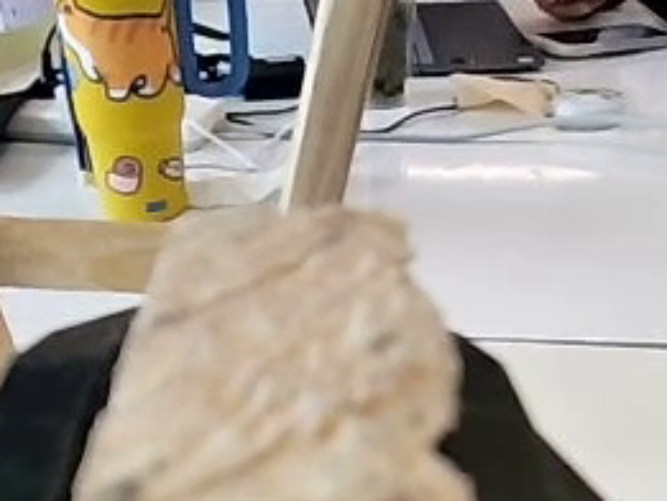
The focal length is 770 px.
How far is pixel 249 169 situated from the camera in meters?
0.602

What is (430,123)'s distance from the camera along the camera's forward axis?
27.22 inches

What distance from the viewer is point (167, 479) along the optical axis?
0.192ft

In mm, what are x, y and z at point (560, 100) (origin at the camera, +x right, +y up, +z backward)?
(195, 129, -724)

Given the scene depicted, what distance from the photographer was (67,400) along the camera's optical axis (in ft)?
0.213

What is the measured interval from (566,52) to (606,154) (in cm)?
27.1

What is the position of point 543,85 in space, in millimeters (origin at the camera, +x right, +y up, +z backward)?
(184, 146, -742)

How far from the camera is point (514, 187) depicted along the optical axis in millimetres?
579

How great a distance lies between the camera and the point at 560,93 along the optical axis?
2.433 feet

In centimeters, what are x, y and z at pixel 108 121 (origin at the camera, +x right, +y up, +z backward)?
(-14.3, 8.2, -48.5)

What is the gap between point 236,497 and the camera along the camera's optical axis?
0.059 m

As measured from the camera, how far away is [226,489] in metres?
0.059

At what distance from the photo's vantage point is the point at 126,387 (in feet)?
0.206
